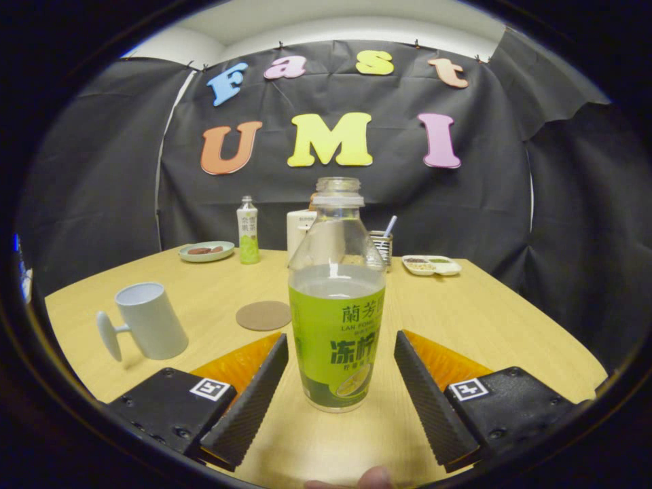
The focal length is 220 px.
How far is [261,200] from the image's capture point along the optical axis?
2.701 feet

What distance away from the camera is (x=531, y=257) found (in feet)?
1.859

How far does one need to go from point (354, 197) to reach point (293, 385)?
200 millimetres

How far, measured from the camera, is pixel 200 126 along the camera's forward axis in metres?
0.823

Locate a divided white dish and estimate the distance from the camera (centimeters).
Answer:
(432, 265), 51.8 centimeters

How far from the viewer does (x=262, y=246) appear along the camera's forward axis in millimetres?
845

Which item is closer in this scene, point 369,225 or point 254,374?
point 254,374

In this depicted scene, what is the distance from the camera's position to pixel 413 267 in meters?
0.514

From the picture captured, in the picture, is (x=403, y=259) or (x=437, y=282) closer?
(x=437, y=282)

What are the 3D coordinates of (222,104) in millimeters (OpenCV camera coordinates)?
(-559, -827, 801)

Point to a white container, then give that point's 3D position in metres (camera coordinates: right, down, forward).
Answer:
(299, 228), at (-0.062, -0.043, 0.512)

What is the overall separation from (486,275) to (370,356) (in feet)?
1.742

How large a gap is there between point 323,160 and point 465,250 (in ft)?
2.187

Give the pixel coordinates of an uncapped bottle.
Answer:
(337,299)

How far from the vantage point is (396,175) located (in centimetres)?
73.2

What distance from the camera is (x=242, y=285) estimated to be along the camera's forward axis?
0.443m

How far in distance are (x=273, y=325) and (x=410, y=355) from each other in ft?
0.755

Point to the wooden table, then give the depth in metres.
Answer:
(501, 326), 0.232 metres

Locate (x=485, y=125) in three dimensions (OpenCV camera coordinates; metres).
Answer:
(0.637, -0.576, 0.575)

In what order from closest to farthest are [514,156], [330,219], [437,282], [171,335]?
[330,219], [171,335], [437,282], [514,156]

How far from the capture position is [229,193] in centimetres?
83.9

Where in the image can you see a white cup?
(149, 321)

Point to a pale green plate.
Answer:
(206, 251)
